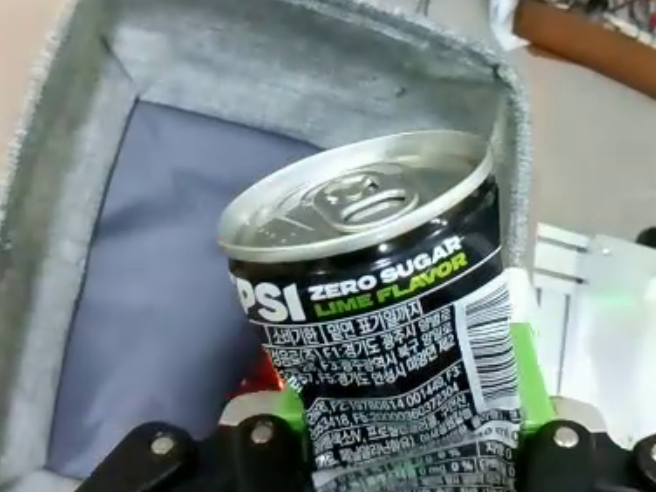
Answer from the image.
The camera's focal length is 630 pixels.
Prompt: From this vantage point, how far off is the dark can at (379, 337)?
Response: 10.2 centimetres

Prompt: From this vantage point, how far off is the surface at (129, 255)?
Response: 31.7 centimetres

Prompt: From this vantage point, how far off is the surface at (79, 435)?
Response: 28.7 centimetres

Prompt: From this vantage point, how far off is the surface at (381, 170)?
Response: 11.2 centimetres

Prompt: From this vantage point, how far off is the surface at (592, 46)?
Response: 118.9 centimetres

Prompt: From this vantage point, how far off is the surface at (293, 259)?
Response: 10.0 centimetres

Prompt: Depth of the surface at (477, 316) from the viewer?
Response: 10.3 centimetres

